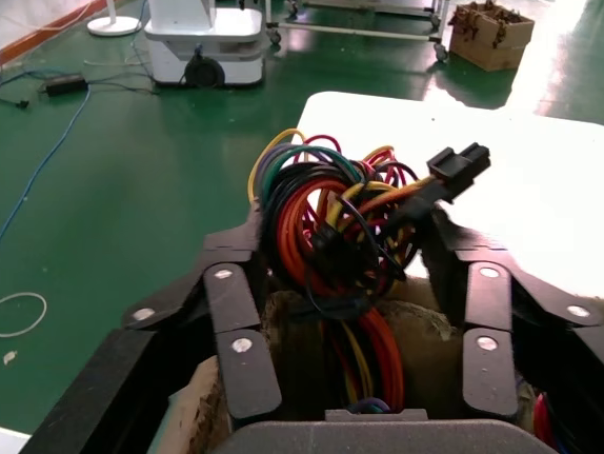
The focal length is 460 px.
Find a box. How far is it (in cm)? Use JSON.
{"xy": [494, 32], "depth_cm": 267.8}
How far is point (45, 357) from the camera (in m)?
1.279
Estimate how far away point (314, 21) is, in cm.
334.2
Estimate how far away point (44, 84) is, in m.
2.423
